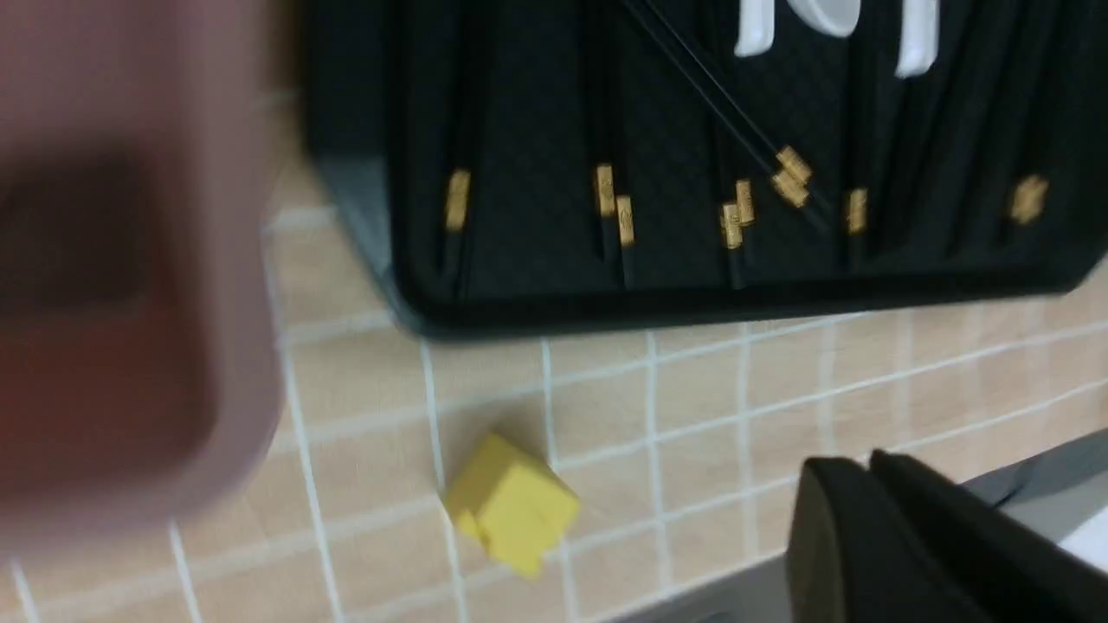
Width-wise, the yellow cube at pixel (511,506) comes in at 5cm.
The camera sees the yellow cube at pixel (511,506) at a depth of 29cm.
